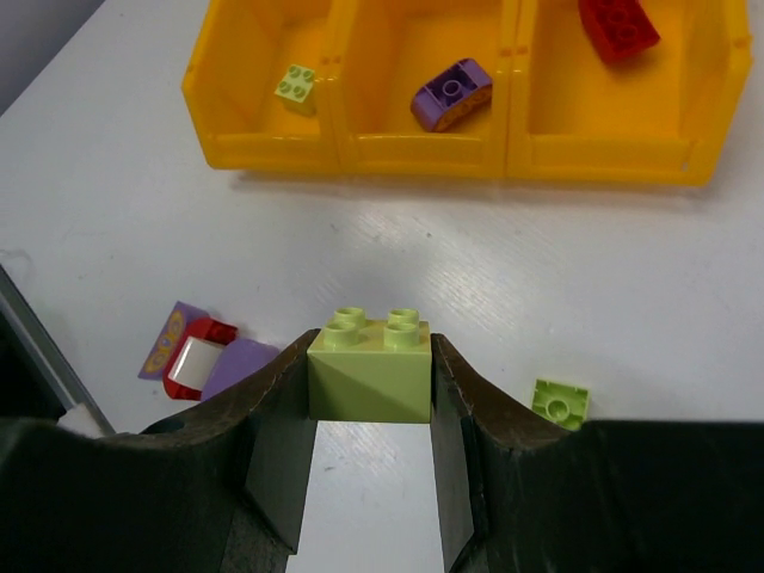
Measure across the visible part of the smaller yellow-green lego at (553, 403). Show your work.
Real size: about 3.1 cm
Edges: (532, 399), (587, 411)
Apparent size = sqrt((587 - 532)^2 + (411 - 399)^2) = 56 px
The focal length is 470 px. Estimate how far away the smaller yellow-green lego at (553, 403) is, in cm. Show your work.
Depth = focal length * real size / apparent size = 470 * 3.1 / 56 = 26.0 cm
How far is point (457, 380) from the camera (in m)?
0.101
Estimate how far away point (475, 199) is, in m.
0.344
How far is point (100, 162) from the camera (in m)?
0.463
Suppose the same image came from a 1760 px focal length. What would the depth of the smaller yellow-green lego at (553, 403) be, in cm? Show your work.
Depth = focal length * real size / apparent size = 1760 * 3.1 / 56 = 97.4 cm
